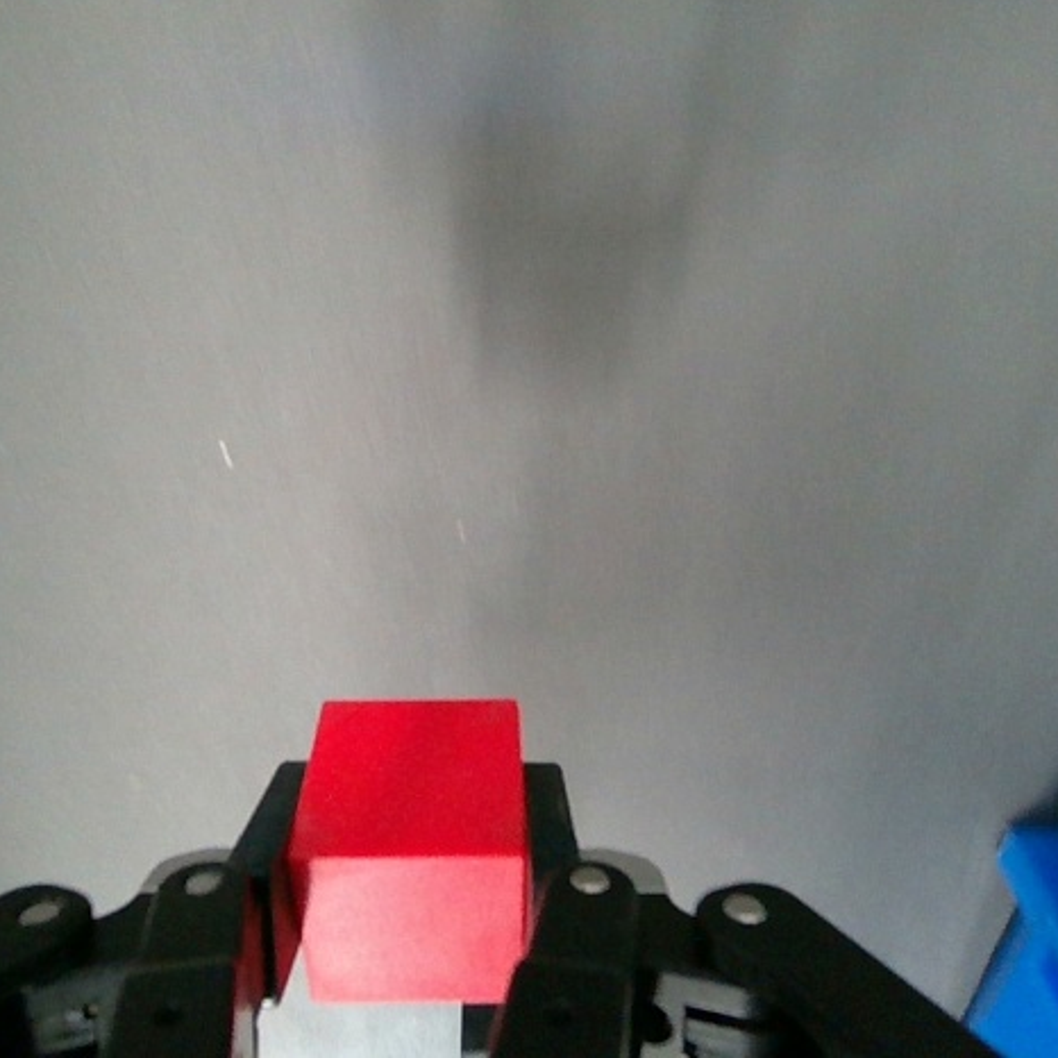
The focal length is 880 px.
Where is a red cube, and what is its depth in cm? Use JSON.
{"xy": [409, 836], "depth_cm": 13.3}
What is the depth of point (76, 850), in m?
0.344
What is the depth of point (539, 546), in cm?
26.6
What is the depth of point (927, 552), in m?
0.265
